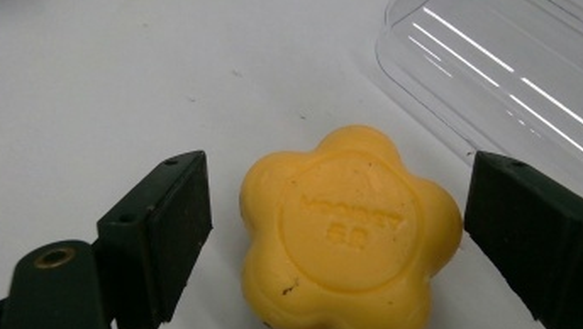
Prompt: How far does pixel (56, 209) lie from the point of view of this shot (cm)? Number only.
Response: 13.8

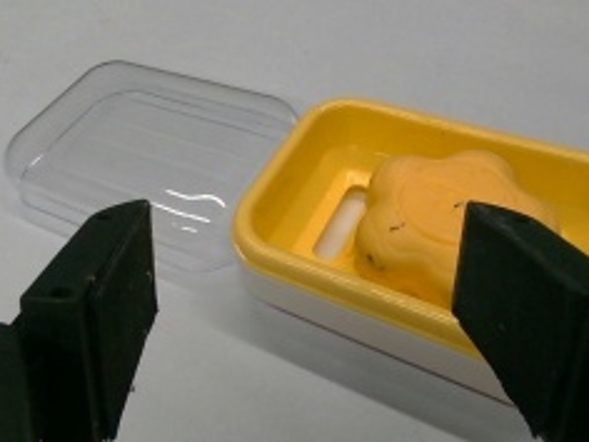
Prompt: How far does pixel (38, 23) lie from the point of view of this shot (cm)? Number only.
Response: 36.6

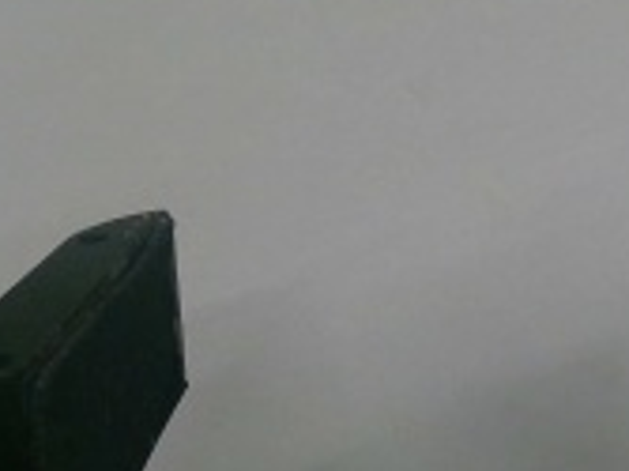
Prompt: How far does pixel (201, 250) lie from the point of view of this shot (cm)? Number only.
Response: 20.0

